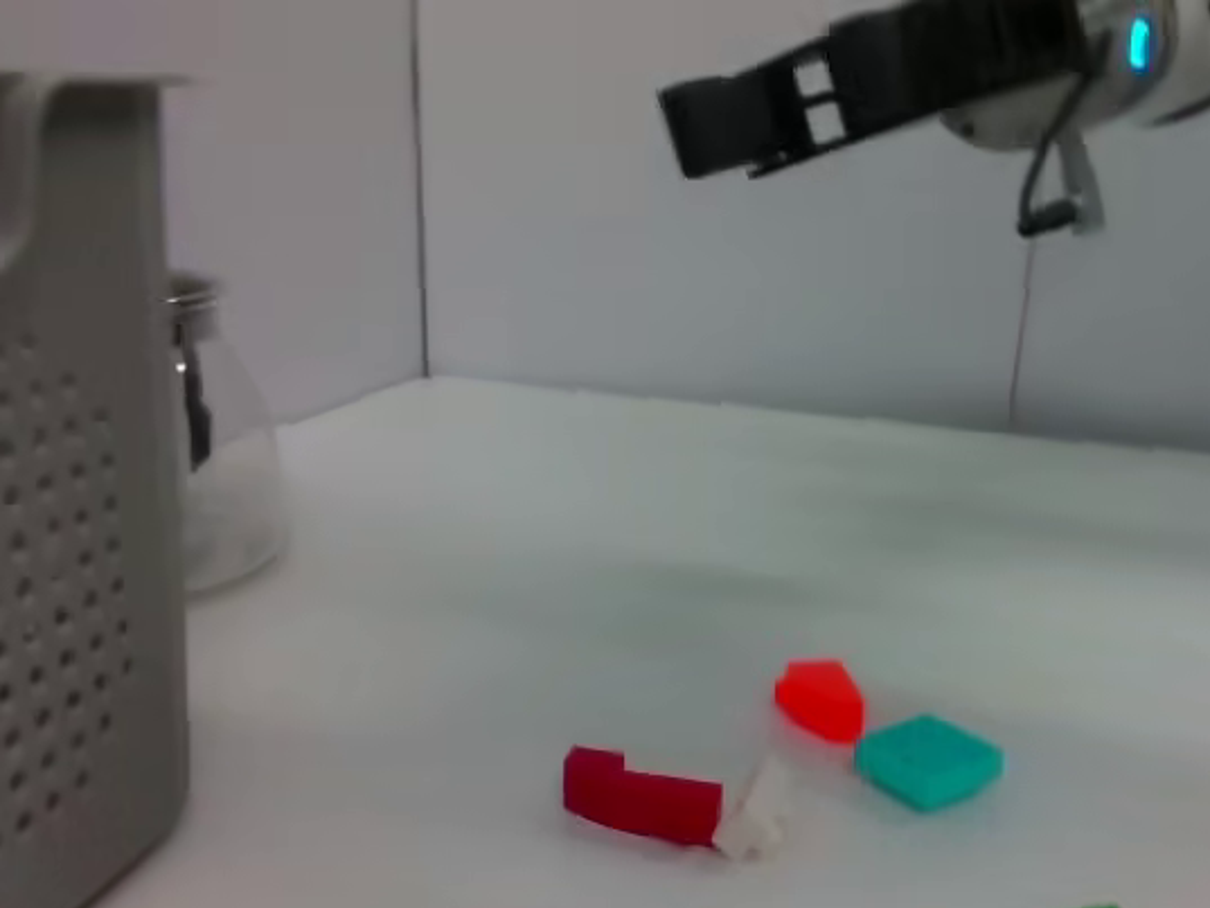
Operator: If the blue block at pixel (918, 760) and the dark red block at pixel (654, 805) were swept rightward together in the camera's view, which of the blue block at pixel (918, 760) or the dark red block at pixel (654, 805) would be at the back, liable to be bumped from behind?
Robot: The dark red block.
Operator: To slide the blue block at pixel (918, 760) until it touches the dark red block at pixel (654, 805), which way, left or right, must the blue block at pixel (918, 760) be pushed as seen in the image?
Robot: Left.
